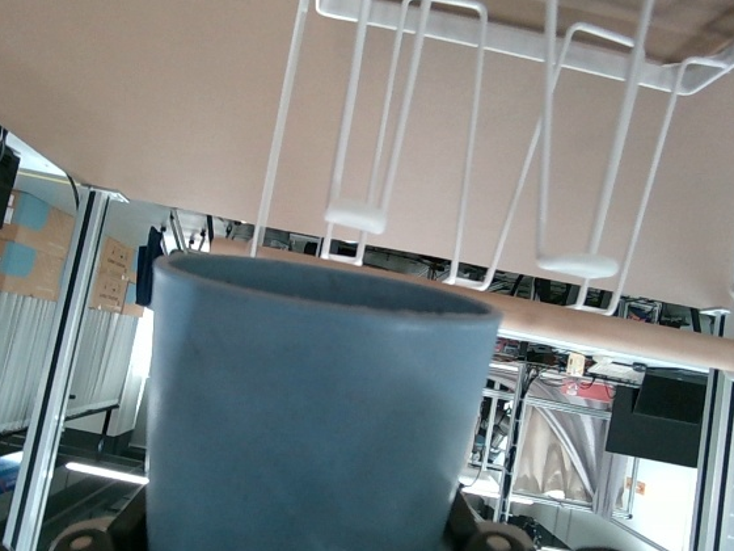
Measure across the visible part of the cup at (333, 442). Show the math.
Physical size: about 6.2 cm
Opposite edges: (148, 435), (465, 448)
Size in pixels = sqrt((465 - 148)^2 + (448 - 435)^2) = 317 px
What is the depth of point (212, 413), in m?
0.09
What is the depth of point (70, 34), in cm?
38.9
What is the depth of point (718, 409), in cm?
87.0
